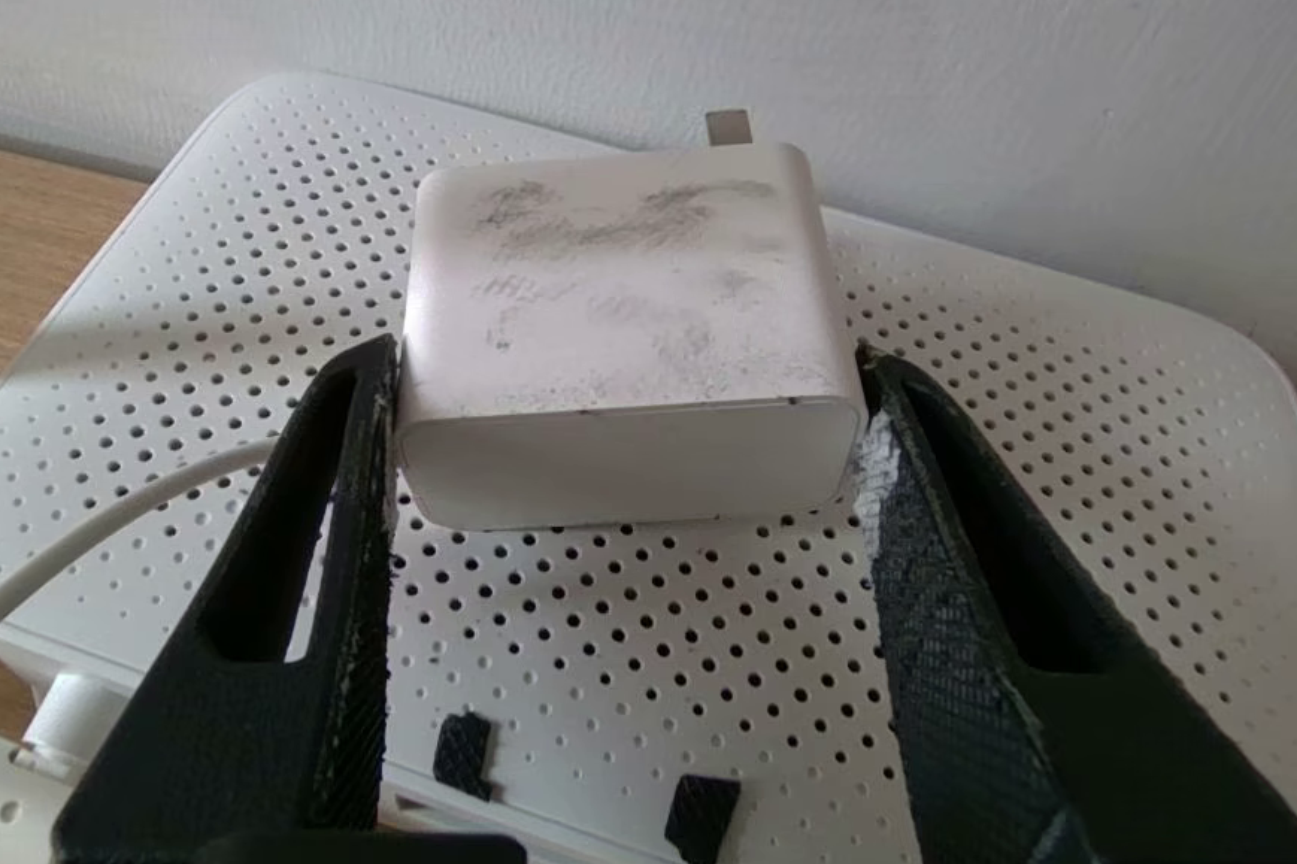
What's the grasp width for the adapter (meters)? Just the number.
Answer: 0.057
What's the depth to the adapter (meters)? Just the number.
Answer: 0.130
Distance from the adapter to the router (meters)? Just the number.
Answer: 0.045
